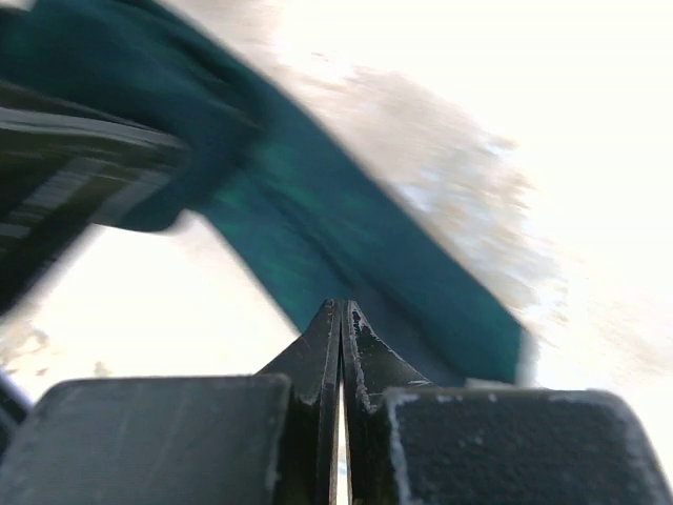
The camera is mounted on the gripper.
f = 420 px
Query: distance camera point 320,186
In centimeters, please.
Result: I'd say 18.2 centimeters.
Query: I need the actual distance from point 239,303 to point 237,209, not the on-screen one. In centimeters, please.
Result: approx 5.0 centimeters
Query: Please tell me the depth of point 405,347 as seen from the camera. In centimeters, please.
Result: That's 18.1 centimeters.
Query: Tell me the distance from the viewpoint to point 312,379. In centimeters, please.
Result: That's 7.8 centimeters.
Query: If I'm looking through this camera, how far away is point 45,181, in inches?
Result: Close to 4.2 inches.
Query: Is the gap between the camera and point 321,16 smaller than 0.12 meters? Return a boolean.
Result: false
